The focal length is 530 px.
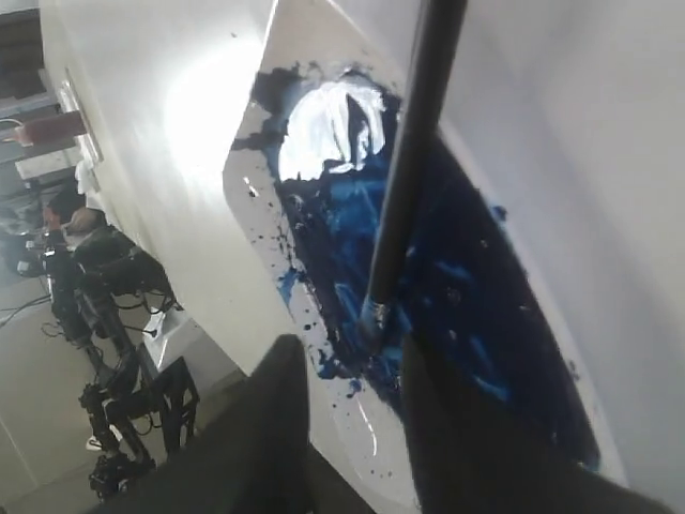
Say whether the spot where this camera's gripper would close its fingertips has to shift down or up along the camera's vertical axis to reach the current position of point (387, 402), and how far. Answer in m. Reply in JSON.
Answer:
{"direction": "down", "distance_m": 0.063}

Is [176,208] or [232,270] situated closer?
[232,270]

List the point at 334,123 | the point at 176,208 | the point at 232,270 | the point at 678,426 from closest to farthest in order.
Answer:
the point at 678,426
the point at 334,123
the point at 232,270
the point at 176,208

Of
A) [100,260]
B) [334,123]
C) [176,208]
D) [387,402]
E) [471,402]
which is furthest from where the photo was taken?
[100,260]

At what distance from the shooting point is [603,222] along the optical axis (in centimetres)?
14.2

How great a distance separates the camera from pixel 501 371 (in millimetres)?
202

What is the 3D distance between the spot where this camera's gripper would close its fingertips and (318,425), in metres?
0.386

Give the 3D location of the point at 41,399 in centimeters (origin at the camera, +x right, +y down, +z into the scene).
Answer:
(-147.8, 81.6, 262.2)

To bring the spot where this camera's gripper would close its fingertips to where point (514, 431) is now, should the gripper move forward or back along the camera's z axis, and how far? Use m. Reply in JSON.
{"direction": "back", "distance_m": 0.042}

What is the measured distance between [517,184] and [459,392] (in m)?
0.090

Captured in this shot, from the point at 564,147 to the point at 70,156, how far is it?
2.536 m

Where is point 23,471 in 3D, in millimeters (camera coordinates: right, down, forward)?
(-1584, 1181, 2644)

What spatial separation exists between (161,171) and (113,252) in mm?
1191

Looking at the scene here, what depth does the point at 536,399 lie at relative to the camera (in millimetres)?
190

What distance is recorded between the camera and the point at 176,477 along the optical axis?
0.070 metres

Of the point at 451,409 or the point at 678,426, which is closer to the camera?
the point at 451,409

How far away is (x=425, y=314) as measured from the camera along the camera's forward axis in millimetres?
232

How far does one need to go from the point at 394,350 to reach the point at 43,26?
162.9cm

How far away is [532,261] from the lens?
0.529ft

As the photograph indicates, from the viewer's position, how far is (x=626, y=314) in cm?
14.7

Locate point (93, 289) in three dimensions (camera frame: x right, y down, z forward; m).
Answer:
(-0.681, 0.153, 1.462)

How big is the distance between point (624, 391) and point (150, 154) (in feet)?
2.209

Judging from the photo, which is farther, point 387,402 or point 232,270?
point 232,270

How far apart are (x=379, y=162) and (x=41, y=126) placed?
1.482 metres

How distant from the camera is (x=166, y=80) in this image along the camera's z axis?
0.486 m

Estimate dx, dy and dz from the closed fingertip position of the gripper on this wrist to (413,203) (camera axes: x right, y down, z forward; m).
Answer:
(0.020, -0.043, 0.041)

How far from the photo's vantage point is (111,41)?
0.643 meters
